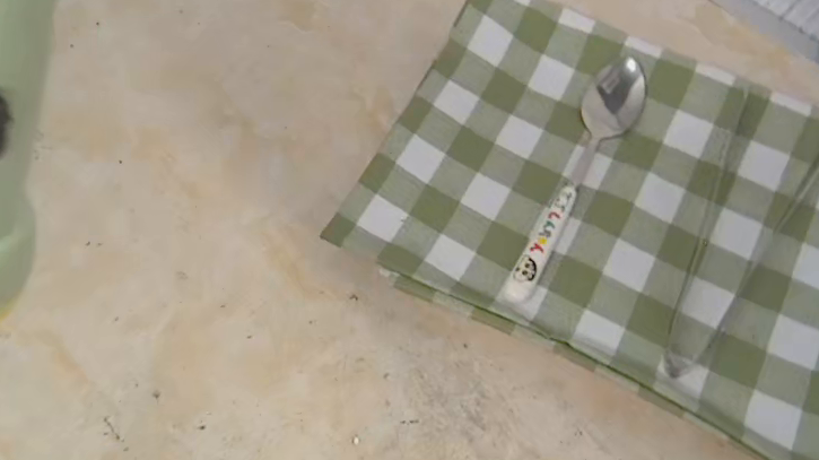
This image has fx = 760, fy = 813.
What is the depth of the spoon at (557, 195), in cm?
46.8
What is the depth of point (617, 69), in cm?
48.1
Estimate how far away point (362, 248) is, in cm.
45.3
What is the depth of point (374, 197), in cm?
47.3
